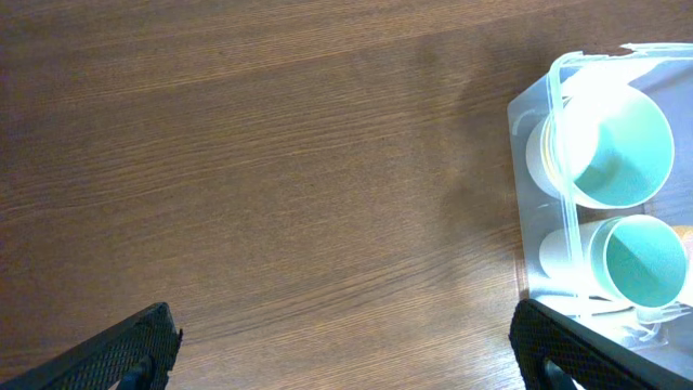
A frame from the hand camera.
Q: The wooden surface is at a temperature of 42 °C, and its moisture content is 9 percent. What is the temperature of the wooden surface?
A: The wooden surface is at 42 °C.
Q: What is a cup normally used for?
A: A cup is normally used for holding a drink.
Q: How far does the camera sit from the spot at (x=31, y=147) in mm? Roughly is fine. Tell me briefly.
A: 358 millimetres from the camera.
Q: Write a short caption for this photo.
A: A robot gripper hovers over a dark wooden surface beside a clear bin of pale cups.
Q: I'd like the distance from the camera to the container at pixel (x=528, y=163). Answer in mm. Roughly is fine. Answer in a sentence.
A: That's 360 millimetres.
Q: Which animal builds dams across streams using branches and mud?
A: The beaver builds dams from branches and mud.
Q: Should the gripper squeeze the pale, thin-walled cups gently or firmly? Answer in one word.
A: Gently
